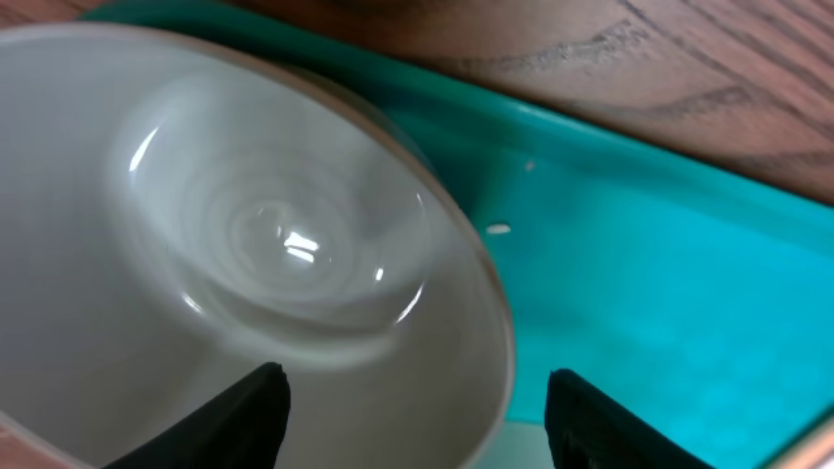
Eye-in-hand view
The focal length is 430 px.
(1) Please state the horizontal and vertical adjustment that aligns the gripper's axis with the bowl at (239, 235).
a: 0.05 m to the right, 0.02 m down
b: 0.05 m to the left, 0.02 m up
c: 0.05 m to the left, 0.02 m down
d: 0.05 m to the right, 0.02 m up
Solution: b
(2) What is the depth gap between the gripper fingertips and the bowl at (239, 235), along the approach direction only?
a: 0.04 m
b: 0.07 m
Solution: a
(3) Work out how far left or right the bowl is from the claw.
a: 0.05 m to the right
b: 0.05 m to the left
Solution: b
